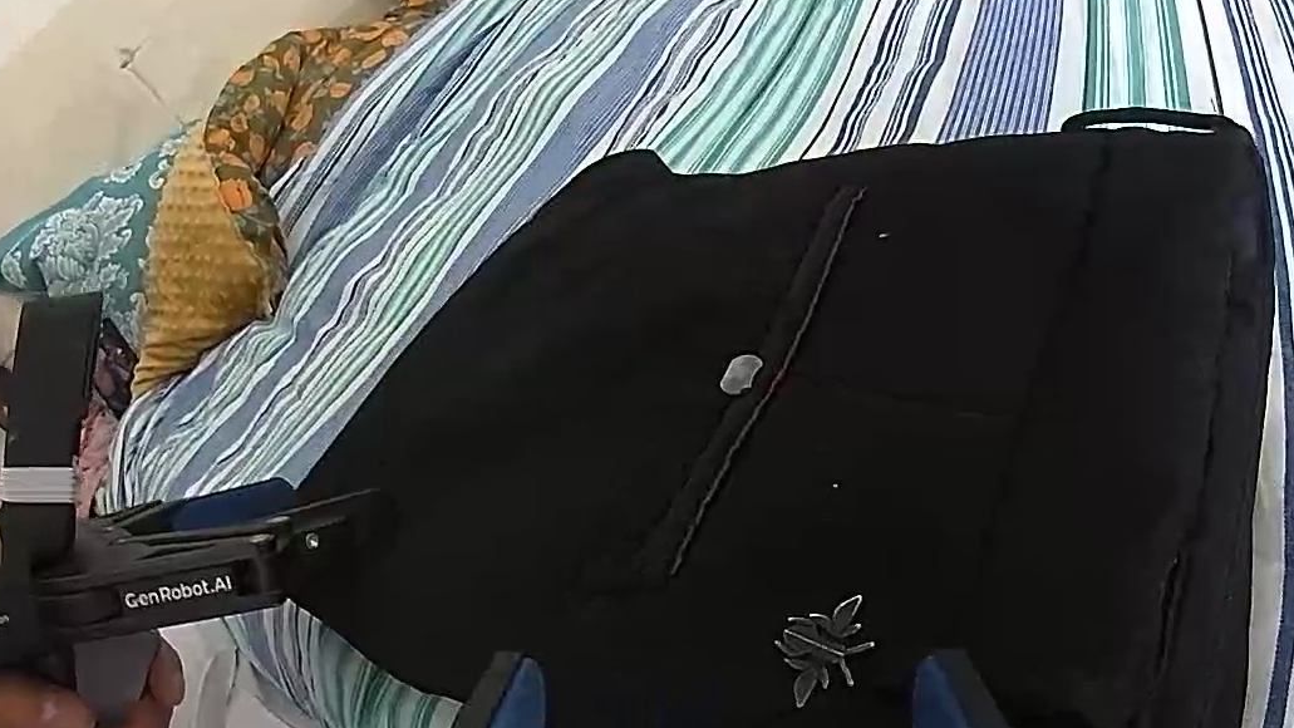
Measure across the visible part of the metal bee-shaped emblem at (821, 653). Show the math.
Actual span ≈ 1.7 cm
Opposite edges: (787, 665), (868, 637)
Span in the image = √((868 − 787)² + (665 − 637)²) = 86 px
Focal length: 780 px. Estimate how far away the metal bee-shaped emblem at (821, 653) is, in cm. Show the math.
Distance from the camera = focal length × actual span ÷ span in the image = 780 × 1.7 ÷ 86 = 15.4 cm
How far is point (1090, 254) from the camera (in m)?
0.174
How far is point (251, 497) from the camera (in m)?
0.301
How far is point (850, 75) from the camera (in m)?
0.396
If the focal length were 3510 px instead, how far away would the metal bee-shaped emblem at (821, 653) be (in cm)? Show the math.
Distance from the camera = focal length × actual span ÷ span in the image = 3510 × 1.7 ÷ 86 = 69.4 cm
